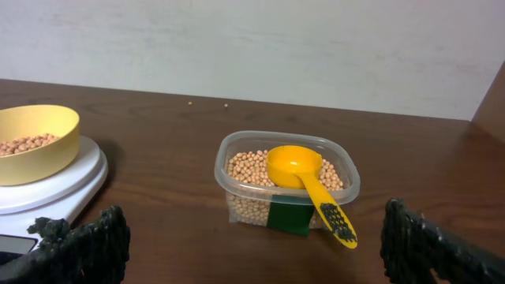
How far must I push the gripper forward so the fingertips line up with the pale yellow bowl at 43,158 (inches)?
6.2
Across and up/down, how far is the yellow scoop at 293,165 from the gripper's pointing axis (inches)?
2.0 right and 3.3 down
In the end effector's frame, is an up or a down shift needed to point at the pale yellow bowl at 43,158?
down
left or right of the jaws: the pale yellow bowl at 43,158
left
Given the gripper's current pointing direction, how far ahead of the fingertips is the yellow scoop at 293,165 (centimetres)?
19.8
